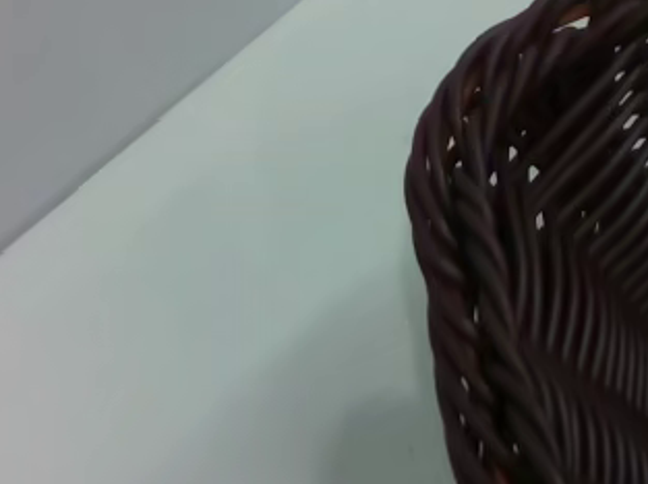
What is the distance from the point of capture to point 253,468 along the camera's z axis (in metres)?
0.317

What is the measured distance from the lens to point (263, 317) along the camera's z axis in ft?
1.102

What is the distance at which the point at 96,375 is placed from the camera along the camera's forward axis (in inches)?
13.58

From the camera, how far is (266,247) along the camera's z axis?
346mm

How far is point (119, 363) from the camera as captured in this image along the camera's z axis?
344 millimetres

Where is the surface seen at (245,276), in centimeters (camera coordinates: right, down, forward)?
(-2.1, 0.9, 34.4)

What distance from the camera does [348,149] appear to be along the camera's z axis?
1.168 feet

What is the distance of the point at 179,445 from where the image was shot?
1.074ft

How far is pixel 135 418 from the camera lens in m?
0.335

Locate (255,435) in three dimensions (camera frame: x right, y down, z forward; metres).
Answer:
(-0.017, 0.049, 0.321)

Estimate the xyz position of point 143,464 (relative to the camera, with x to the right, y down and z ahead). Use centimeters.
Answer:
(-4.7, 5.8, 32.8)

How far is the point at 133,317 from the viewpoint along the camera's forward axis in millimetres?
350
